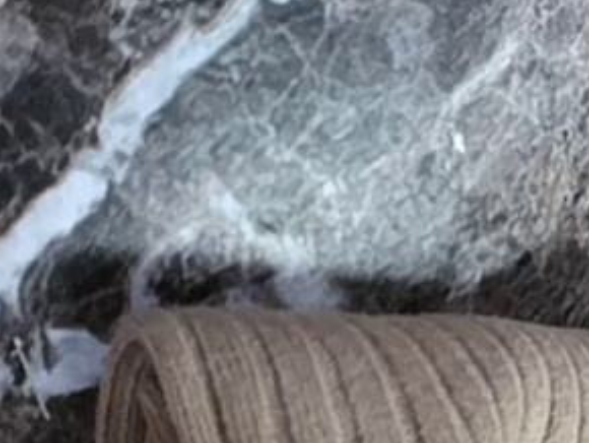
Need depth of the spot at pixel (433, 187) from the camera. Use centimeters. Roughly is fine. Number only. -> 10
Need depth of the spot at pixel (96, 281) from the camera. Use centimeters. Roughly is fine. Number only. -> 8
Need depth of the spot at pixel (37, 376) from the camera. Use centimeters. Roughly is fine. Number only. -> 8
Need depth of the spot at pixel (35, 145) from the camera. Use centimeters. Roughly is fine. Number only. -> 7
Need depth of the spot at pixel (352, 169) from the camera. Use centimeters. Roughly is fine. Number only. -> 9
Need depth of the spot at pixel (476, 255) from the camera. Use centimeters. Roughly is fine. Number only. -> 11
